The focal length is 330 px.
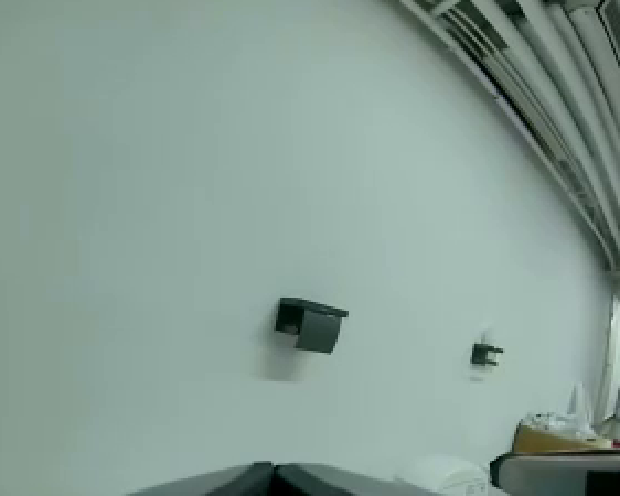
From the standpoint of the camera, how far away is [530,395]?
2.012 meters

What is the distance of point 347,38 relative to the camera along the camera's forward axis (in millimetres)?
1202

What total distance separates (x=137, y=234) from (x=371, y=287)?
2.481 feet

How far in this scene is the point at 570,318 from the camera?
262.8cm

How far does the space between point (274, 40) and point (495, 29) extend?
4.083 ft

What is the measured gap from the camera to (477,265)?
1578 mm

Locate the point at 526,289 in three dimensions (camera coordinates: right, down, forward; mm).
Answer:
(1378, 225, 1947)

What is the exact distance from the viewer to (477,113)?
1.745 m

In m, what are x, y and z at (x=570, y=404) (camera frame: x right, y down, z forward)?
(2.715, 1.473, 2.746)

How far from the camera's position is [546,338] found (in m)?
2.183

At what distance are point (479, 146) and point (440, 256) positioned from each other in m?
0.753

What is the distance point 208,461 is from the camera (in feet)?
2.427

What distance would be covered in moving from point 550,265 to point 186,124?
261.4 cm

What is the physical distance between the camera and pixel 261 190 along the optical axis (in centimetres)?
92.2

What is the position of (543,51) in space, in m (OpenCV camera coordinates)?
(1.260, -1.093, 1.552)

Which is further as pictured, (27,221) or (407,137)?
(407,137)

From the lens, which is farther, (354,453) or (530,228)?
(530,228)

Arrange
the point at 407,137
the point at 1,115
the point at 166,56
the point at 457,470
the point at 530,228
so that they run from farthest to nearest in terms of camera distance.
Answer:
the point at 530,228 → the point at 407,137 → the point at 457,470 → the point at 166,56 → the point at 1,115

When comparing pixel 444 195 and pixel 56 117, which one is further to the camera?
pixel 444 195

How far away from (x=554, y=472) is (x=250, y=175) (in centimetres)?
88.7

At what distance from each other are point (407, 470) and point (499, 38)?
2.053 metres

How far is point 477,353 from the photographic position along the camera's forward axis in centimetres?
152.5

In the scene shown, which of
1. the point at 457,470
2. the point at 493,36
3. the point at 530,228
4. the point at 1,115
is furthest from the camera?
the point at 530,228
